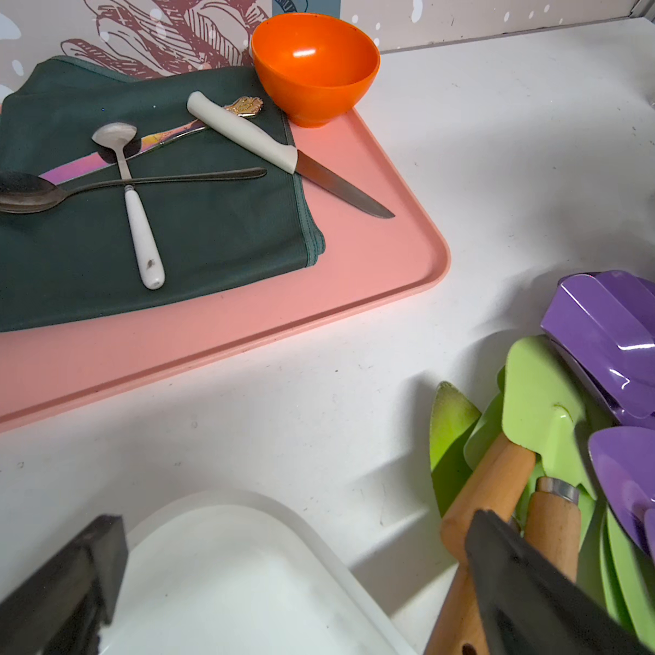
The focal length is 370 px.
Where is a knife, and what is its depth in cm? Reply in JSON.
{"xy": [232, 126], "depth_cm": 31.6}
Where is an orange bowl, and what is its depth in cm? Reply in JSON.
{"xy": [316, 58], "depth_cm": 35.3}
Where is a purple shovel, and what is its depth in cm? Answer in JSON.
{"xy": [589, 321], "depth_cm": 24.9}
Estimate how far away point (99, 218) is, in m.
0.27
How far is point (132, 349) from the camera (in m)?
0.23
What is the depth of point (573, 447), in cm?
21.2
